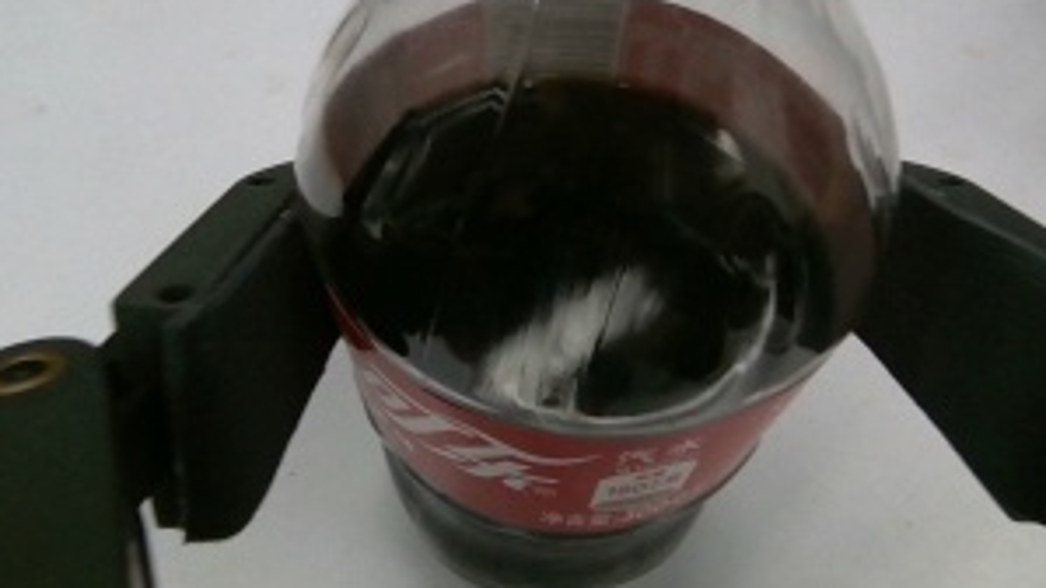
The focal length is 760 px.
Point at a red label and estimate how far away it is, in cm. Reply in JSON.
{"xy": [547, 481], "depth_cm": 8.3}
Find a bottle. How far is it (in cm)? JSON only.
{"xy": [592, 162], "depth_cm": 6.9}
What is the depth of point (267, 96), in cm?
21.6
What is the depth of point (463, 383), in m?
0.075
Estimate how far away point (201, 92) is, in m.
0.216
